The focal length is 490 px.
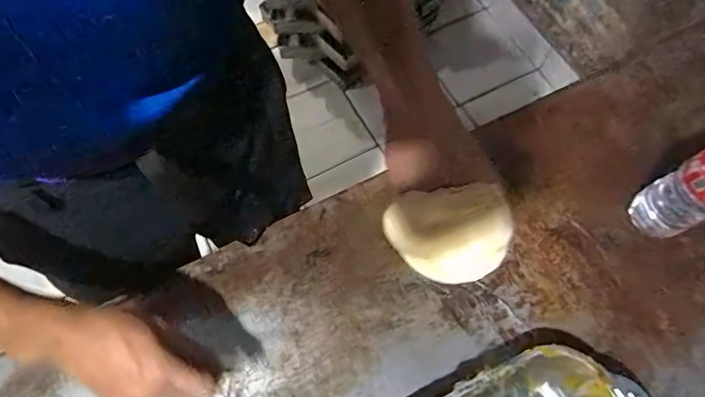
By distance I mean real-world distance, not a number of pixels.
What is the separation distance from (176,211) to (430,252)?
0.327 m

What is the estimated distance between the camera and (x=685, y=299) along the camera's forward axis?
0.628m

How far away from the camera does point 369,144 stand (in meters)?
1.620

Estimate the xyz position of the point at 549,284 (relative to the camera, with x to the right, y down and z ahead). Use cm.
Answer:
(24.4, 10.8, 61.5)

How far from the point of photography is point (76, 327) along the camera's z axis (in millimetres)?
403

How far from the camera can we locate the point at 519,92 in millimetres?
1849

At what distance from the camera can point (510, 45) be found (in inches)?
71.91

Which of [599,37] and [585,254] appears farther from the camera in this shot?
[599,37]

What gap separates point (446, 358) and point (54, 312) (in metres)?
0.411

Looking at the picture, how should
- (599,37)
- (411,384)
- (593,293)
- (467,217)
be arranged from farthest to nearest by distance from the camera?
(599,37), (593,293), (411,384), (467,217)

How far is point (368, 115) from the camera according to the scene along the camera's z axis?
1625mm

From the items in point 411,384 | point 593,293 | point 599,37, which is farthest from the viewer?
point 599,37

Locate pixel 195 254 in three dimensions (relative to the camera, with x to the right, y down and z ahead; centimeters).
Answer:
(-19.8, 7.2, 60.5)

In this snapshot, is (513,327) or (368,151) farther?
(368,151)

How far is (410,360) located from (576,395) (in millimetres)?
182

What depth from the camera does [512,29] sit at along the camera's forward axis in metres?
1.806

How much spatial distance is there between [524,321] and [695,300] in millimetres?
228

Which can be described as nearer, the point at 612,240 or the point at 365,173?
the point at 612,240

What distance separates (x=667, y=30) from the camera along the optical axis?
122.4 centimetres

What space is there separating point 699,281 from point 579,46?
1104 mm

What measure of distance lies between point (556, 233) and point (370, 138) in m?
1.024

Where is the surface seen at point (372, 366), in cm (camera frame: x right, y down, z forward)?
(2.3, 19.8, 56.8)

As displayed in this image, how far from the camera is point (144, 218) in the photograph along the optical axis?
20.85 inches
